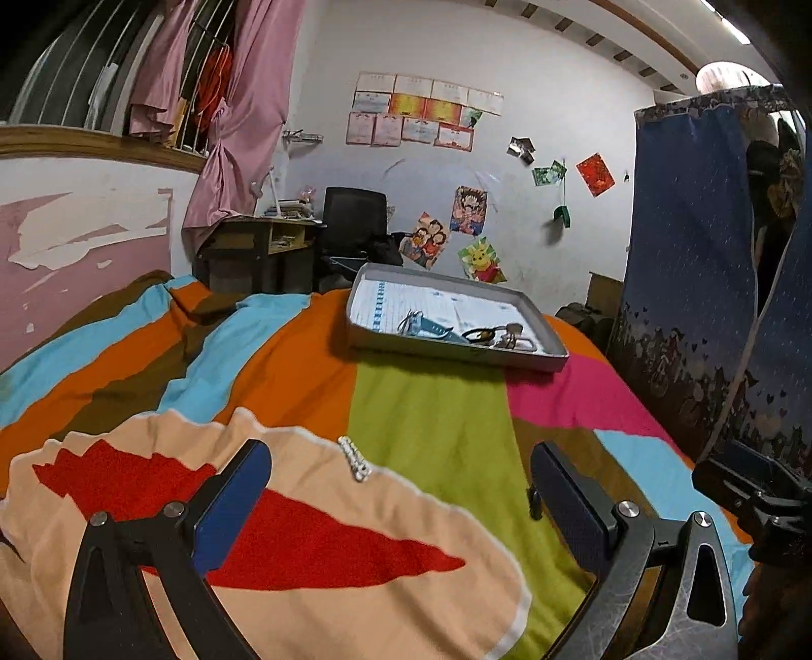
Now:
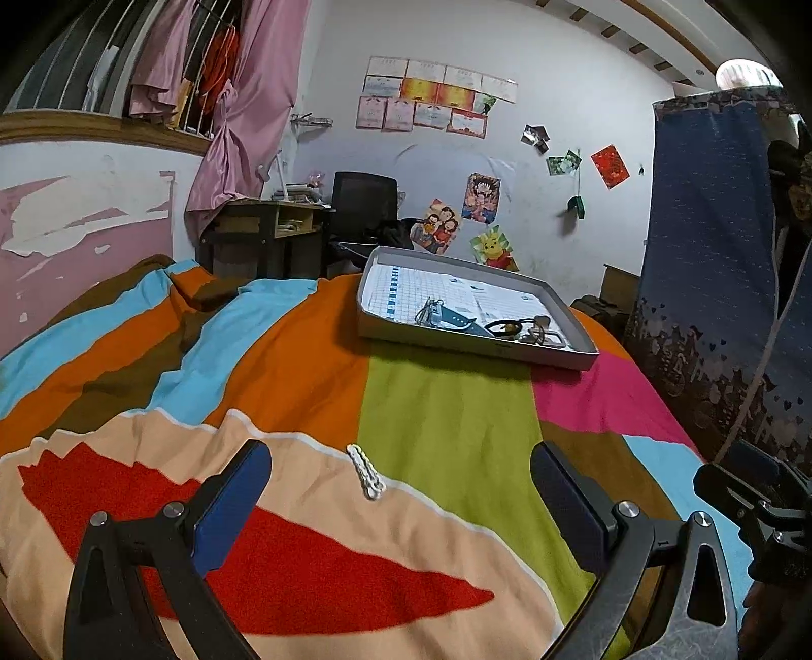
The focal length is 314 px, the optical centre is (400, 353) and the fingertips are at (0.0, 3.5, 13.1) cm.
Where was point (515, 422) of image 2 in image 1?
[489, 419]
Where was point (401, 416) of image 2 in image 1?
[386, 413]
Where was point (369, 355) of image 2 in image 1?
[357, 362]
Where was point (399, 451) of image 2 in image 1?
[383, 443]
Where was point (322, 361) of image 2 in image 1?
[315, 368]
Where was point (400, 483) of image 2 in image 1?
[384, 468]
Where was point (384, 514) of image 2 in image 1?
[370, 494]
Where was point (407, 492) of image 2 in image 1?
[390, 476]
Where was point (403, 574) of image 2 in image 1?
[386, 542]
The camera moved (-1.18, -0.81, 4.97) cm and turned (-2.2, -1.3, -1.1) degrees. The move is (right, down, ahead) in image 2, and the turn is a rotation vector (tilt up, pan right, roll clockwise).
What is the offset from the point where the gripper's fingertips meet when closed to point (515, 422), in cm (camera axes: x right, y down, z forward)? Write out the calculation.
In image 1: (489, 419)
Lens distortion: too large to triangulate
Estimated depth ~ 34.8 cm
Right of the camera ~ 13.6 cm
Down from the camera ~ 8.1 cm
From the fingertips = (right, down, depth) - fingertips = (13.6, 8.1, 34.8) - (0.0, 3.5, 13.1) = (13.6, 4.6, 21.7) cm
Is that point where the fingertips would close? no
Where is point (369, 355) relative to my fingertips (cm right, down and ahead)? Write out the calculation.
In image 1: (357, 362)
Lens distortion: small
Corrected for the turn = (357, 362) rotated by (2.2, 1.3, 1.1) degrees = (364, 349)
Parallax in y = 349 - 355 = -6 px, too small to triangulate
Estimated depth ~ 37.4 cm
Right of the camera = (x - centre x) * depth / focal length = (369 - 400) * 37.4 / 314 = -3.7 cm
Down from the camera = (y - centre y) * depth / focal length = (355 - 353) * 37.4 / 314 = 0.2 cm
From the fingertips = (right, down, depth) - fingertips = (-3.7, 0.2, 37.4) - (0.0, 3.5, 13.1) = (-3.7, -3.3, 24.3) cm
Is that point where the fingertips would close? no
